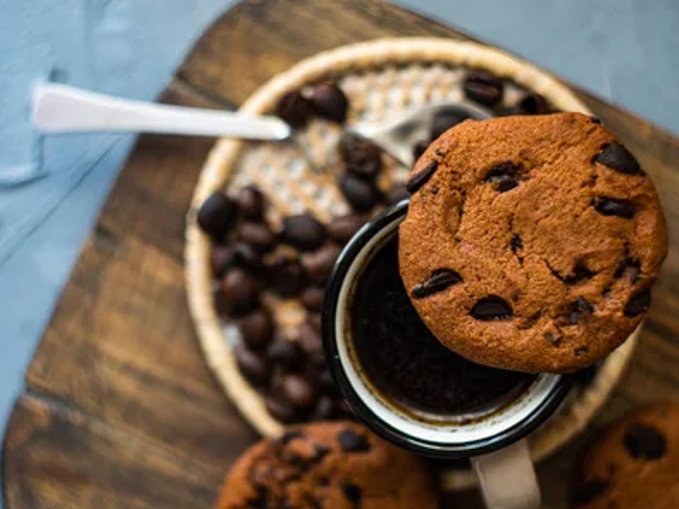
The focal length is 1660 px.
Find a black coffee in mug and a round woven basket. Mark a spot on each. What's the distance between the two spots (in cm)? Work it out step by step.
Black coffee in mug: at (417, 352), depth ≈ 49.1 cm
Round woven basket: at (316, 194), depth ≈ 53.2 cm
Offset in the image plane ≈ 5.8 cm
Depth offset = 53.2 − 49.1 = 4.1 cm
Distance = √(offset in the image plane² + depth offset²) = √(5.8² + 4.1²) = 7.1 cm
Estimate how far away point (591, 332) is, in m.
0.441
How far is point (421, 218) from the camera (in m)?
0.447
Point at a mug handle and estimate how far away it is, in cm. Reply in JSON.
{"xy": [509, 483], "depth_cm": 48.2}
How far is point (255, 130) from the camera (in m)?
0.524
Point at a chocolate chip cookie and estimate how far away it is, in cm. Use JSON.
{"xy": [531, 240], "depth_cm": 44.3}
